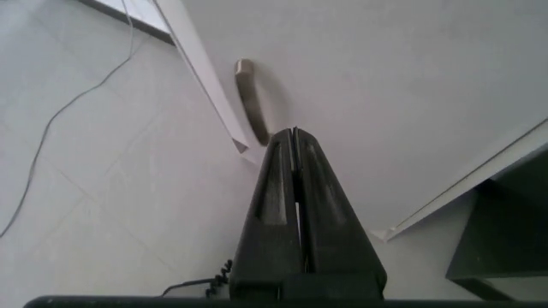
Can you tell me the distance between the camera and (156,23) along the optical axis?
4.223ft

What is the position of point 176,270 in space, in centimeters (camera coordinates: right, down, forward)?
(-33.0, 41.5, 97.5)

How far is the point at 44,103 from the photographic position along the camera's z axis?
1393mm

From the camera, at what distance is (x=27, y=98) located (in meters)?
1.425

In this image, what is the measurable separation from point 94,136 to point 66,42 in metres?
0.676

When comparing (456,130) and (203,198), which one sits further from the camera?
(203,198)

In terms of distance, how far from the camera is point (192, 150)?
3.729 feet

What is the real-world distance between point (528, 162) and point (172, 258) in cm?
107.7

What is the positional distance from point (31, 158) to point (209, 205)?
910 millimetres

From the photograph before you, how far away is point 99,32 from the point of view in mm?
1512

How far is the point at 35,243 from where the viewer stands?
43.80 inches

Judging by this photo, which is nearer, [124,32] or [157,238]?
[157,238]

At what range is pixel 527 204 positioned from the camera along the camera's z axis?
58.9 centimetres

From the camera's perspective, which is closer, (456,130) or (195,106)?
(456,130)

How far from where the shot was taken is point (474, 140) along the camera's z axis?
0.322 meters

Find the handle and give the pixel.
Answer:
(251, 101)

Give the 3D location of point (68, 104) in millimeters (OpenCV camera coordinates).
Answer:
(-979, -223, 1358)

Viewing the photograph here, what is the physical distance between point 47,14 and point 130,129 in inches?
42.13
